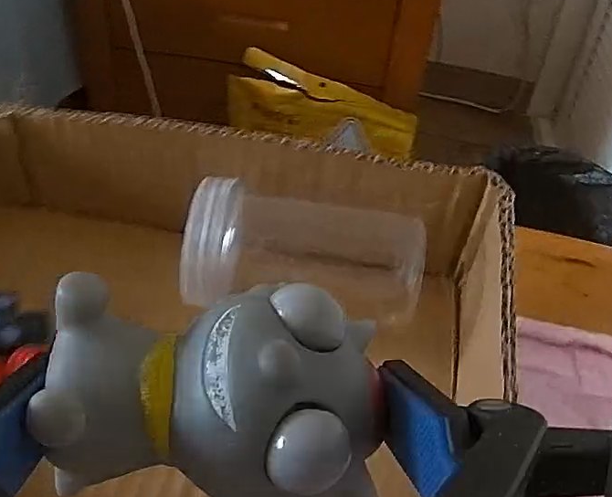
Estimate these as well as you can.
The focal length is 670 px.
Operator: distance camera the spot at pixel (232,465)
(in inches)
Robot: Close to 4.4 inches.
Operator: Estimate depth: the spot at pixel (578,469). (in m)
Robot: The camera is 0.089 metres from the spot at pixel (578,469).
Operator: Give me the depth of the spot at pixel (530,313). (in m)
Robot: Depth: 0.309 metres.
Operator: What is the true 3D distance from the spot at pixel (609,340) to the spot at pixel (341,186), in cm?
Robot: My estimate is 14.9 centimetres.
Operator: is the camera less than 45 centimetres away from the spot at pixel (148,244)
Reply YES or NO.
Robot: YES
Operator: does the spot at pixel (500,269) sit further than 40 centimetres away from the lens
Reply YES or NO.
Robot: NO
